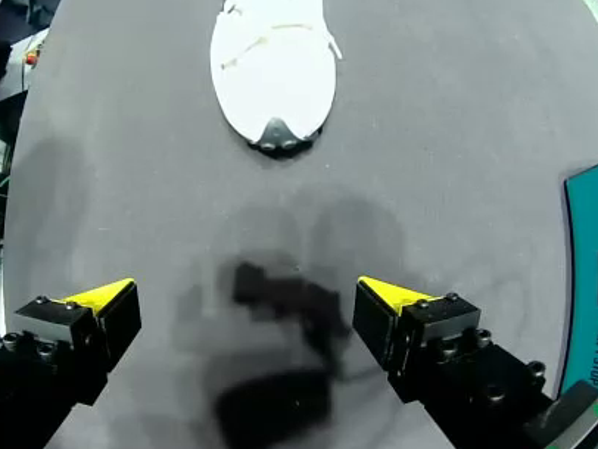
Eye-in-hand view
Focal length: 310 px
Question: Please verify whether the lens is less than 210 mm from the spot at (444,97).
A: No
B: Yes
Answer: A

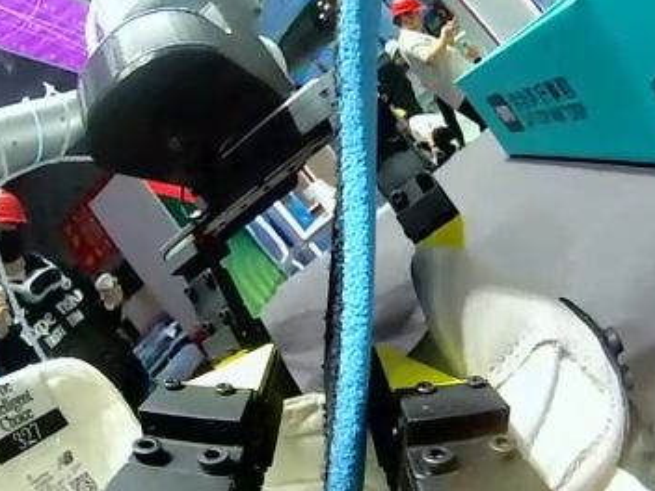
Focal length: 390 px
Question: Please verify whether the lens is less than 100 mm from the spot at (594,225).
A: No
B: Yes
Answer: A

